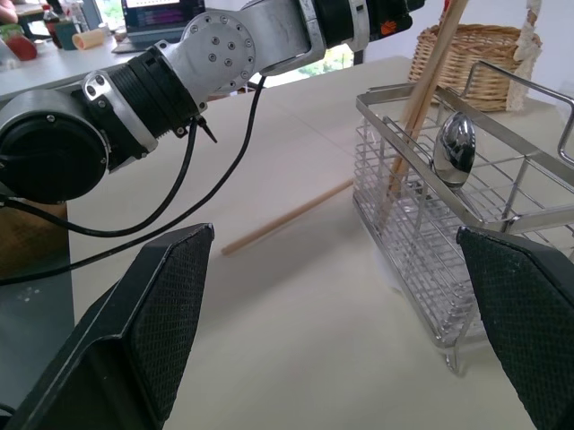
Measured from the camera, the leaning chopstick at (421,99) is 33 centimetres away.
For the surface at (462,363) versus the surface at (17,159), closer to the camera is the surface at (17,159).
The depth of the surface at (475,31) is 66 centimetres.
